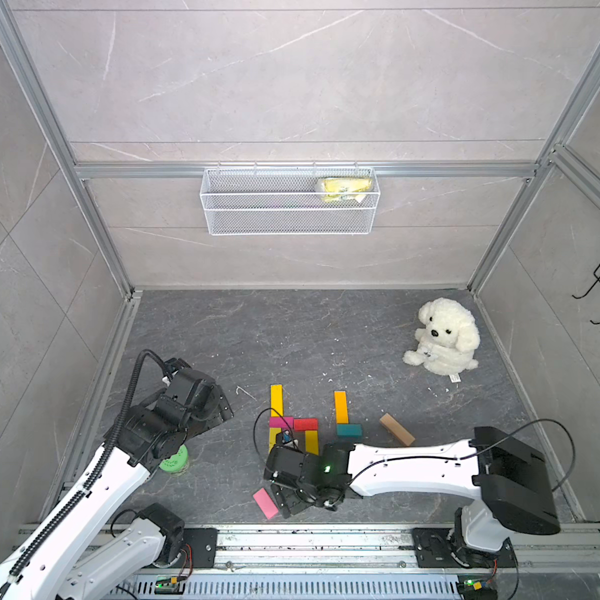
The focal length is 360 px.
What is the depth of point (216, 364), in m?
1.047
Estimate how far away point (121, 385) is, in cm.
100.6
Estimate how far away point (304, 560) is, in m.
0.742
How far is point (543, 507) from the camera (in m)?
0.439
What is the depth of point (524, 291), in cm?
102.5
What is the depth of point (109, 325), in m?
1.191
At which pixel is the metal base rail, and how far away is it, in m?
(245, 562), 0.743 m
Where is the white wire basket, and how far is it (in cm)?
(315, 200), 91.3 cm
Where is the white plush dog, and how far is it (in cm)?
(447, 342), 91.0 cm
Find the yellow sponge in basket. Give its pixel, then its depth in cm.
(331, 188), 87.2 cm
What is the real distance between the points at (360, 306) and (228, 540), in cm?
75.5
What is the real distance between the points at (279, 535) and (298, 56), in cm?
100.7
